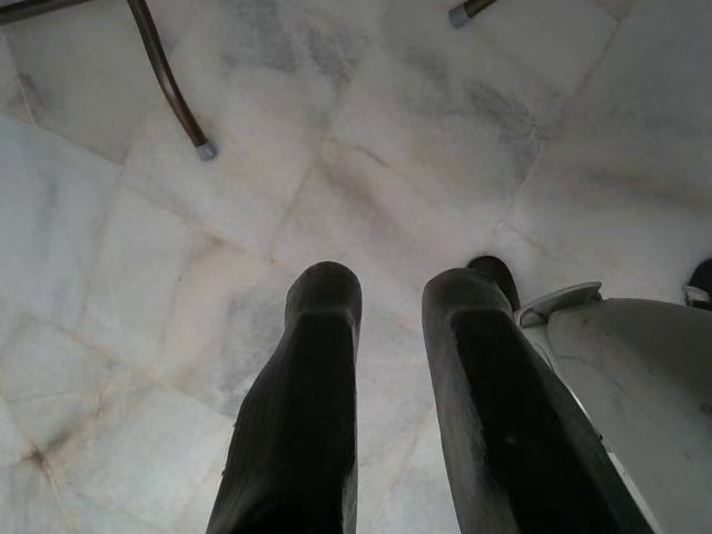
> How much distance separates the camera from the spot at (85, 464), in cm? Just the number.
72.8
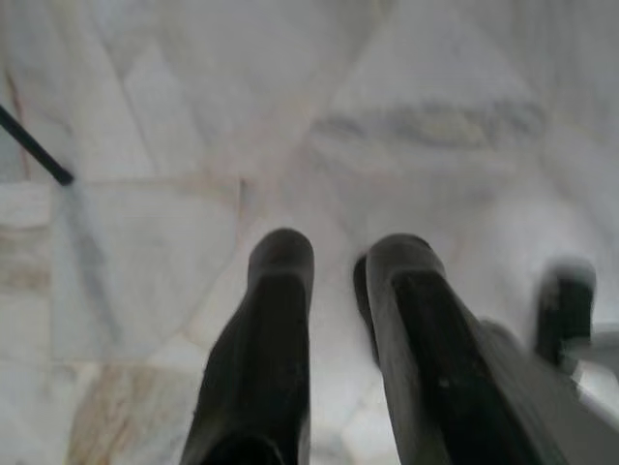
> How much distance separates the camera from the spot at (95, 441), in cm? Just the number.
65.2
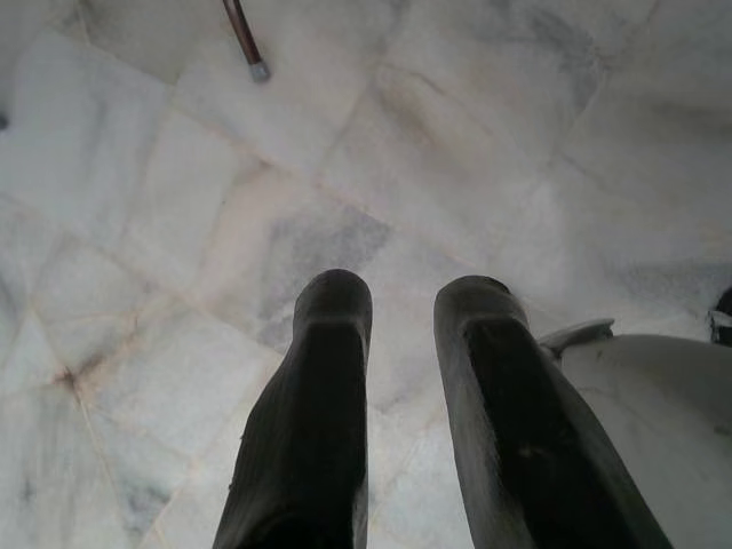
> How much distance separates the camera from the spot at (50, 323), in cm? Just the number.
75.6
